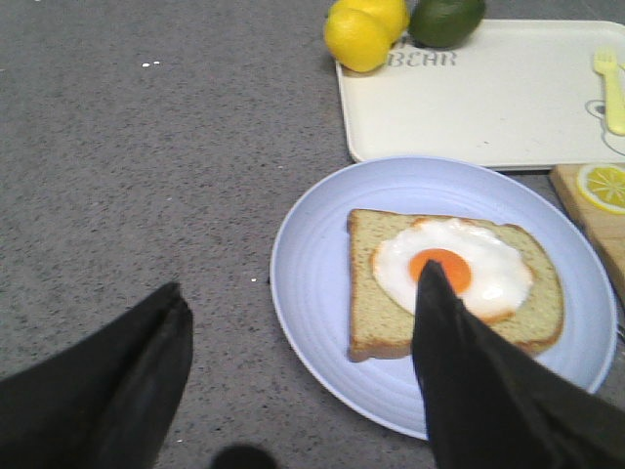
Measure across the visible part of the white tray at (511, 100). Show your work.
Physical span ≈ 28.0 cm
Edges: (341, 94), (603, 94)
Span in the image = 603 - 341 = 262 px
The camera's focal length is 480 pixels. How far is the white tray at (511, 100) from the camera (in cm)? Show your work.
Distance from the camera = focal length · physical span / span in the image = 480 · 28.0 / 262 = 51.3 cm
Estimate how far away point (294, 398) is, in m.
0.293
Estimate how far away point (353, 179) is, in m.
0.386
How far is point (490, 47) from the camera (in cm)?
57.7
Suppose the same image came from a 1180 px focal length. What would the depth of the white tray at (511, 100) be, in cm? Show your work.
Distance from the camera = focal length · physical span / span in the image = 1180 · 28.0 / 262 = 126.1 cm
